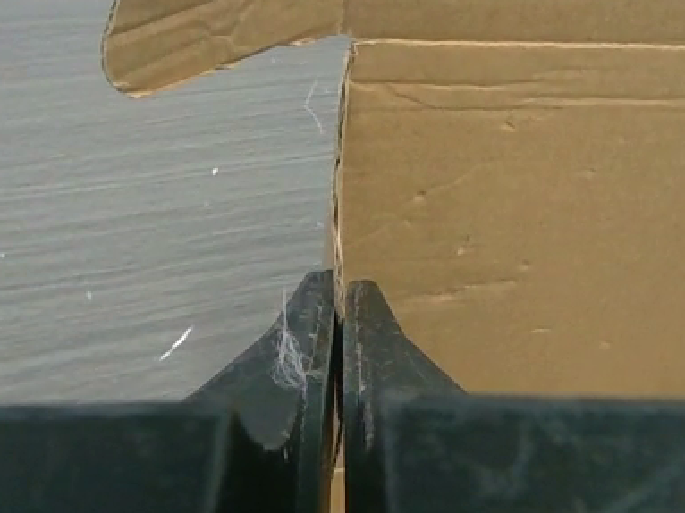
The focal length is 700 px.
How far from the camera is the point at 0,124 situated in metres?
0.438

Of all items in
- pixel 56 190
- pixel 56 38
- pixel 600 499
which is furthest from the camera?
pixel 56 38

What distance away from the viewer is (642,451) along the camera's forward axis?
0.112 ft

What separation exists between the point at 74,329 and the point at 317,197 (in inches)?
6.34

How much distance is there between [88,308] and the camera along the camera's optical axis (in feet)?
1.210

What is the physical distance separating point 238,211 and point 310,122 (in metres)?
0.094

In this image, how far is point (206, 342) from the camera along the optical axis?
0.367m

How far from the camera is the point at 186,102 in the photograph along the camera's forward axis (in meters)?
0.472

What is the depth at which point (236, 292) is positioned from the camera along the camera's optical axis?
0.387 metres

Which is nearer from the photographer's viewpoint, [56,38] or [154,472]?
[154,472]

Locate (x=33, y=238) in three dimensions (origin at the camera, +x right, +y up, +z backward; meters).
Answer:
(-0.173, 0.010, -0.390)

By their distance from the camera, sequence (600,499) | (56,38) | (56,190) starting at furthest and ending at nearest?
1. (56,38)
2. (56,190)
3. (600,499)

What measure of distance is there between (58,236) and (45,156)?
0.213ft

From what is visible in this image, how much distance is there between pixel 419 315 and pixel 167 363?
19.0 cm

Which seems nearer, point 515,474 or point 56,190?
point 515,474

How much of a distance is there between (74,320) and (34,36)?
24.5 centimetres

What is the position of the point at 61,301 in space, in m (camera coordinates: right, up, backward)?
(-0.148, -0.023, -0.369)

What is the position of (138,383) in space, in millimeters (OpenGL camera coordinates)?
(-100, -62, -348)

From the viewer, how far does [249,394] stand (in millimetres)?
87

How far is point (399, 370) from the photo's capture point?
0.094 m

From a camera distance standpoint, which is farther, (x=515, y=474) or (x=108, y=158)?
(x=108, y=158)

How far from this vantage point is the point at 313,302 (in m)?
0.126

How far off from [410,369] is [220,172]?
0.360 metres
